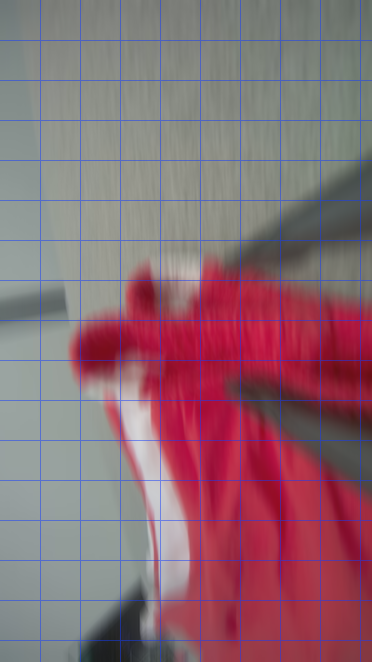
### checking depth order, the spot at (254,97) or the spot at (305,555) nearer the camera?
The spot at (254,97) is closer.

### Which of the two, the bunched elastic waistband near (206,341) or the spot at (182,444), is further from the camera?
Looks like the spot at (182,444).

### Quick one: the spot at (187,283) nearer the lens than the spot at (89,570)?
Yes

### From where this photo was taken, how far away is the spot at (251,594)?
Estimated at 11.6 cm.

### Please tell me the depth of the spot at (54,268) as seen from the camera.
The depth is 53.0 cm.

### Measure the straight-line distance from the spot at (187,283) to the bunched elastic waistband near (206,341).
2.9 cm

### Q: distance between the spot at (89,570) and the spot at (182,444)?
Best guess: 93.3 cm.

